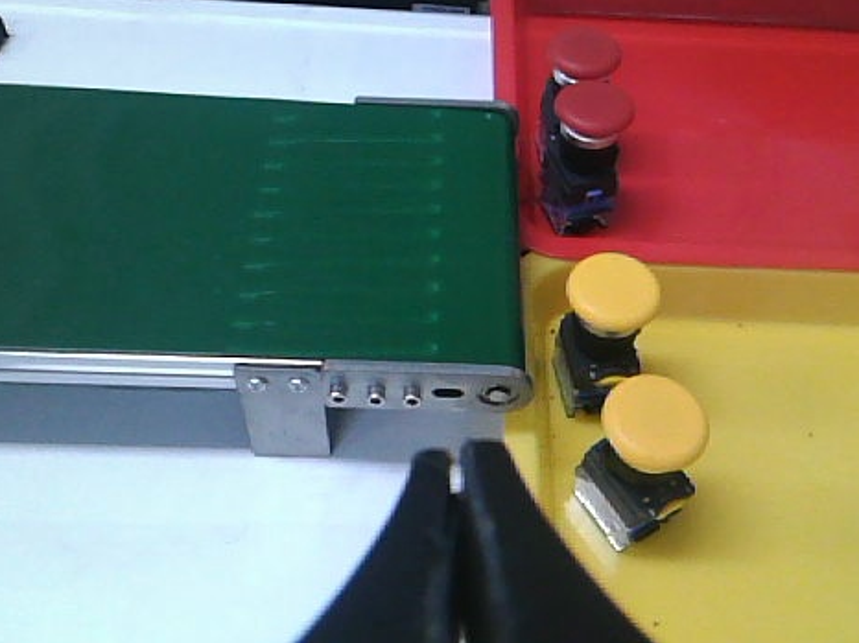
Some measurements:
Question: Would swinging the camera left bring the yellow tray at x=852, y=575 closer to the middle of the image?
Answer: no

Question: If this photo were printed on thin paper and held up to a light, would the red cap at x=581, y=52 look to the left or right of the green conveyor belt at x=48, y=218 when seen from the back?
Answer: left

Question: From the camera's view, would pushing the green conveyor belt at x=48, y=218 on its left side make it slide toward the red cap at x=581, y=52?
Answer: yes

